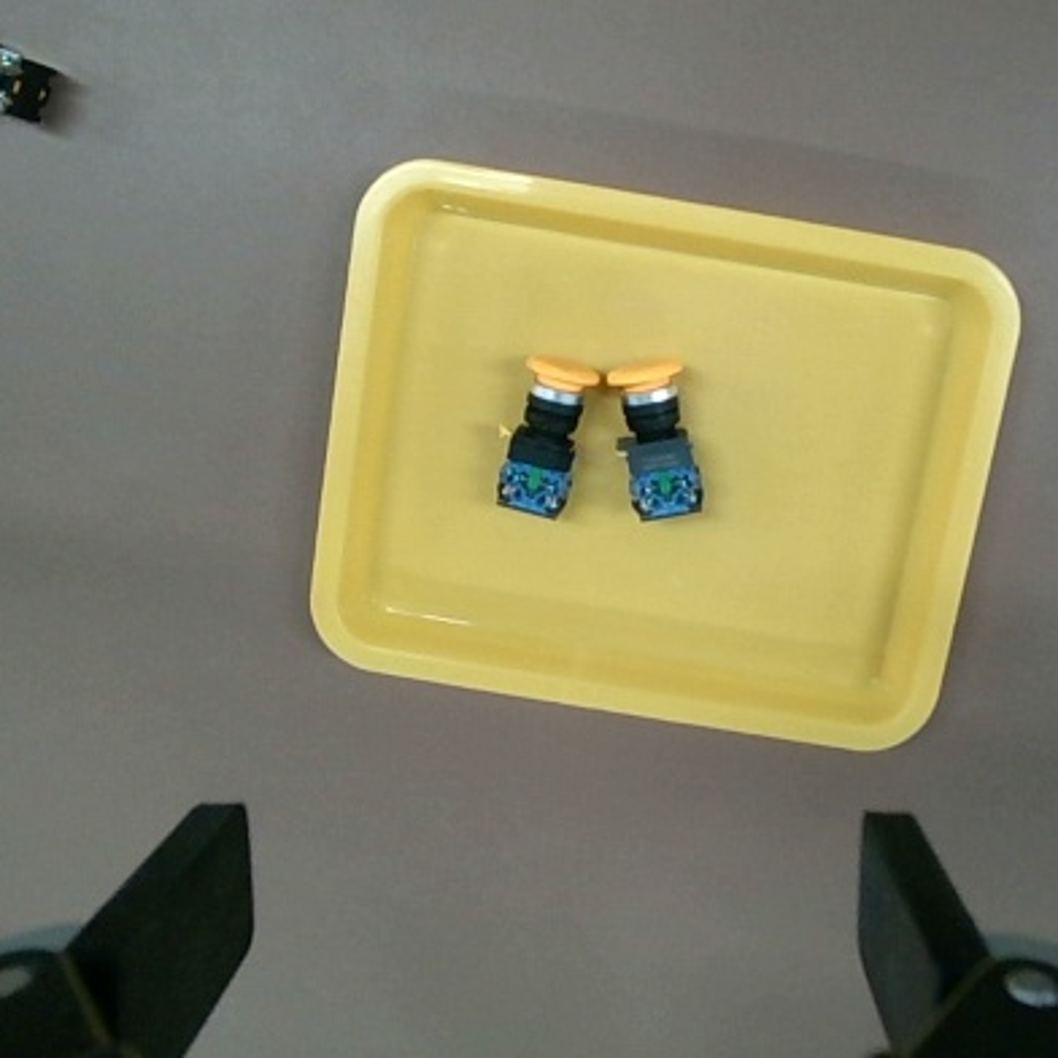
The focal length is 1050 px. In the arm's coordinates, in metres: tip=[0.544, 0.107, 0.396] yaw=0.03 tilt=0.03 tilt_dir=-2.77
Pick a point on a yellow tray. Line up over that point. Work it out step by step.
Yellow tray: at (781, 614)
Spot straight below the gripper: (627, 482)
Offset right in the image: about 0.083 m
Offset up in the image: about -0.079 m
Image right, in the arm's axes = (cos(yaw), sin(yaw)) = (cos(0.03), sin(0.03)) = (1.000, 0.030)
Image up, in the arm's axes = (-sin(yaw), cos(yaw)) = (-0.030, 1.000)
Move = offset right * image right + offset up * image up = 0.083 * (1.000, 0.030) + (-0.079) * (-0.030, 1.000) = (0.085, -0.077) m
Goal = tip + move = (0.544, 0.107) + (0.085, -0.077) = (0.629, 0.030) m
Length of the move = sqrt(0.085^2 + (-0.077)^2) = 0.115 m
Lined up already (within 0.02 m)? 0.115 >= 0.02, so no
